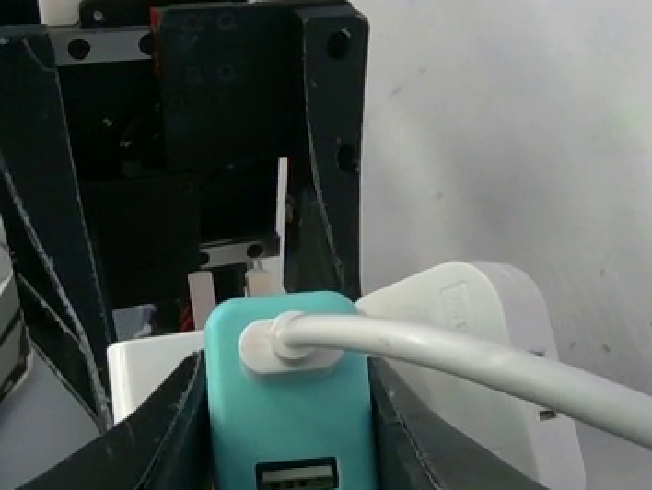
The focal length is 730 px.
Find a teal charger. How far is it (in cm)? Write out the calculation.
Location: (290, 431)
Opposite edges: (209, 428), (371, 417)
Size in the image = sqrt((371 - 209)**2 + (428 - 417)**2) = 162 px
Real size ~ 2.6 cm
Depth = focal length * real size / size in the image = 730 * 2.6 / 162 = 11.7 cm
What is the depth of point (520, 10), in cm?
39.1
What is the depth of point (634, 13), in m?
0.331
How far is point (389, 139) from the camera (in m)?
0.447
